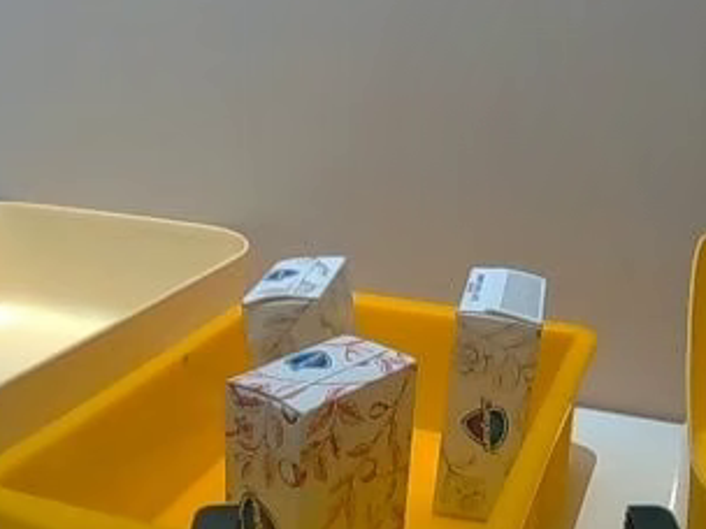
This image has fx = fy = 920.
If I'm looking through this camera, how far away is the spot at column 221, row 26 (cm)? Approximately 55 cm.
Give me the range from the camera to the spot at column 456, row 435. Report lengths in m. The camera is 0.39 m from the spot at column 456, row 435.
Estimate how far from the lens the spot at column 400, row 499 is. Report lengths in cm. 34 cm.
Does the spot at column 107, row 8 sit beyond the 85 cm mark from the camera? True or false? False
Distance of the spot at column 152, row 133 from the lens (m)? Somewhere near 0.59 m.
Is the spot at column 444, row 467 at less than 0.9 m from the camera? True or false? True
